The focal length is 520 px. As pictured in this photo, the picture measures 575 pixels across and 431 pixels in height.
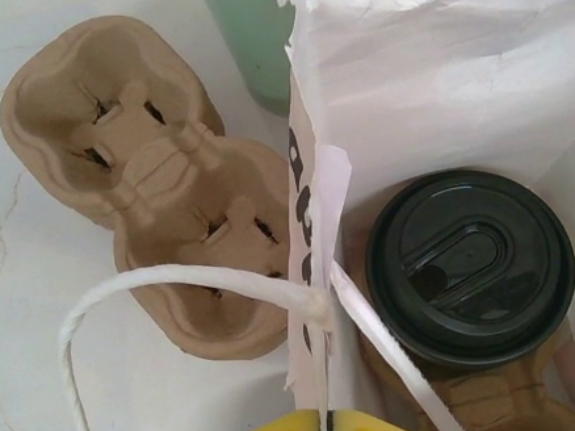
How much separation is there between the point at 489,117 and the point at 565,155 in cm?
5.9

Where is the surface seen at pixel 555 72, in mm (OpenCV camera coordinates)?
(89, -47, 168)

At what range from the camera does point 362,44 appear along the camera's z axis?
140 mm

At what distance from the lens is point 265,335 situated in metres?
0.25

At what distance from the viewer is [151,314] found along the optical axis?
26.4cm

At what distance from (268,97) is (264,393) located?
20.0cm

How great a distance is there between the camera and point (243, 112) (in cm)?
39.3

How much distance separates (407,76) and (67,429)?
12.73 inches

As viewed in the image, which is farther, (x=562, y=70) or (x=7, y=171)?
(x=7, y=171)

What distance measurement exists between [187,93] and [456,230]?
170 mm

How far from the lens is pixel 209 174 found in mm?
289

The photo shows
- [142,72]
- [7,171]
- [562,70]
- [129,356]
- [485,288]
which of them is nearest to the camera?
[562,70]

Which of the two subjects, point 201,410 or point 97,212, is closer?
point 97,212

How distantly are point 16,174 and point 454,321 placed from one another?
35.6cm

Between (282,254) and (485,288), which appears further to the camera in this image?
(282,254)

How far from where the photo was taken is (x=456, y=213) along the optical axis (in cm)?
20.9

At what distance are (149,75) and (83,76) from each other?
0.135 ft

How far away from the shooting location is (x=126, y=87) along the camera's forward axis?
338 millimetres

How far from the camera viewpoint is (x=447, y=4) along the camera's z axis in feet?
0.43

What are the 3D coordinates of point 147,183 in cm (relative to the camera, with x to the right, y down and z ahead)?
(-7.4, -1.7, 28.3)

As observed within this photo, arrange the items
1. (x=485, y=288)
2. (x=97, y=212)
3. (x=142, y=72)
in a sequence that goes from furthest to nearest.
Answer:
(x=142, y=72)
(x=97, y=212)
(x=485, y=288)

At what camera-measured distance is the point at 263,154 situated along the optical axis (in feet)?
0.92

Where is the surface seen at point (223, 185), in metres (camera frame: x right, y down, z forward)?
(-0.036, -0.017, 0.299)
